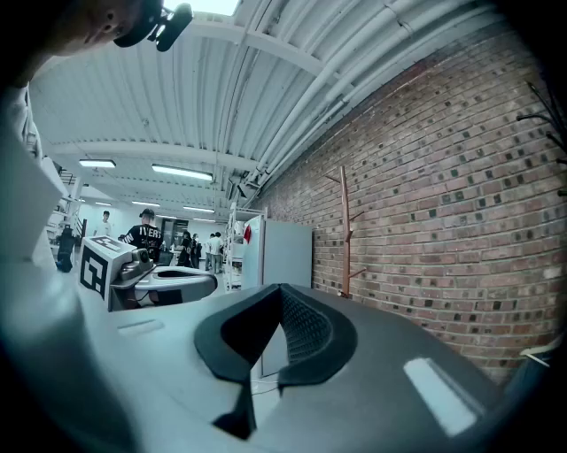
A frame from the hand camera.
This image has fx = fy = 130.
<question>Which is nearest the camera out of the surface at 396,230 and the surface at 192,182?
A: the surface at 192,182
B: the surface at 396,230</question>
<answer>B</answer>
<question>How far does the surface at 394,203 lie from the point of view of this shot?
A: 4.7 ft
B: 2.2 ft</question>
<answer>B</answer>
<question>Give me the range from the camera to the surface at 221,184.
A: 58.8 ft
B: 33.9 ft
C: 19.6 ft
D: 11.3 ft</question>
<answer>D</answer>
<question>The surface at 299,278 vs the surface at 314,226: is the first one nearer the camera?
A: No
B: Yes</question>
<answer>B</answer>
